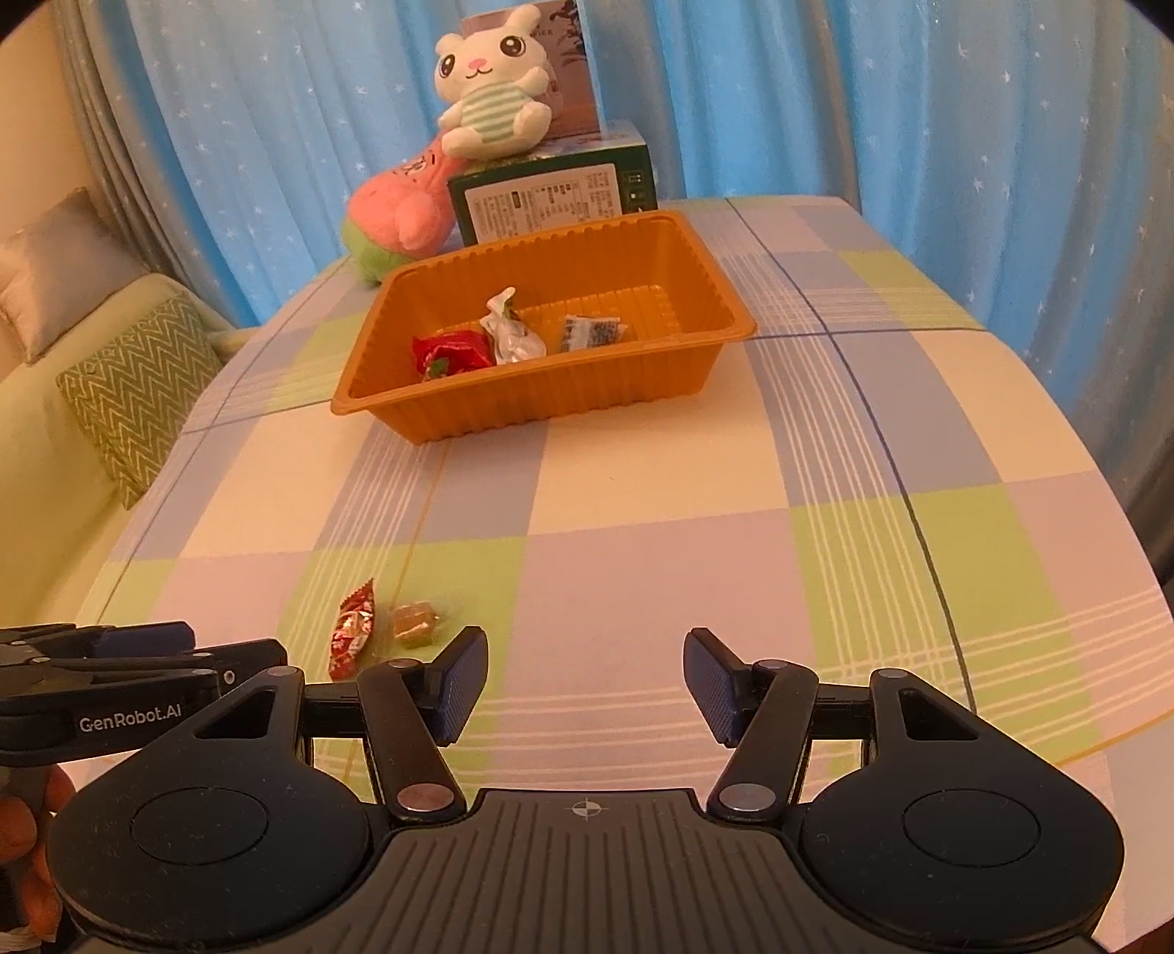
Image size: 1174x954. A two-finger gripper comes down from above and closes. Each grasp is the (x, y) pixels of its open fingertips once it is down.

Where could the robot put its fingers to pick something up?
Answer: [[408, 683], [429, 578]]

